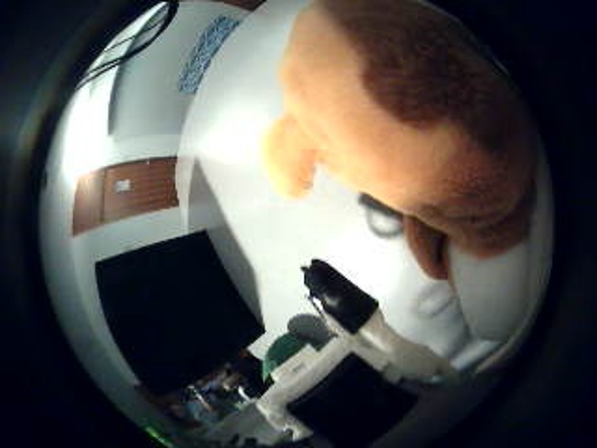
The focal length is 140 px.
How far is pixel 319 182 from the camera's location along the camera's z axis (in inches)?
4.20

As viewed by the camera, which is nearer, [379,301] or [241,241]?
[379,301]

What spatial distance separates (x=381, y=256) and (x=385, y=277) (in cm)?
1.7

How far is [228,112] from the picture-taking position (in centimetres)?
16.3

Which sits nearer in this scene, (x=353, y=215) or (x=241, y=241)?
(x=353, y=215)

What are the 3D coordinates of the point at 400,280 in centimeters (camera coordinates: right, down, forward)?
(7.6, 4.4, 8.3)

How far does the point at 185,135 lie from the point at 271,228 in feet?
1.463

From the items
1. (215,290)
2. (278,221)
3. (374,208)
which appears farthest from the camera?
(215,290)

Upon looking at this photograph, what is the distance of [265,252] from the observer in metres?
0.170

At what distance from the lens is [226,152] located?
0.180m

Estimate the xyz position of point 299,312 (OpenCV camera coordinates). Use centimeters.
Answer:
(0.5, 11.6, 15.9)

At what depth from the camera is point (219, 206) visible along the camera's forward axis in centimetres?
22.6

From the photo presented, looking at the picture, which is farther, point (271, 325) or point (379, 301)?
point (271, 325)

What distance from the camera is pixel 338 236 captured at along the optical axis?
4.22 inches

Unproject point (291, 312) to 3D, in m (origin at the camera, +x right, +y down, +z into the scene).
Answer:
(-0.005, 0.122, 0.168)

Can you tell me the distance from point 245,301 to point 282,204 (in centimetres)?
23.5

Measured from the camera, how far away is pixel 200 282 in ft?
0.743

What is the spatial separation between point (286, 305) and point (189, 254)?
223mm

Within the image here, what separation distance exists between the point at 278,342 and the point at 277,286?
0.265ft

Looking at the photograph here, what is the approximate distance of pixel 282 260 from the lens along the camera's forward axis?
0.154 metres

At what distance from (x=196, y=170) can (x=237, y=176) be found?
0.195m

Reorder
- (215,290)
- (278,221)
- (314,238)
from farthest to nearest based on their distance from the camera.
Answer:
(215,290), (278,221), (314,238)

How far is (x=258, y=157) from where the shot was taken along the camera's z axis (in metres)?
0.143
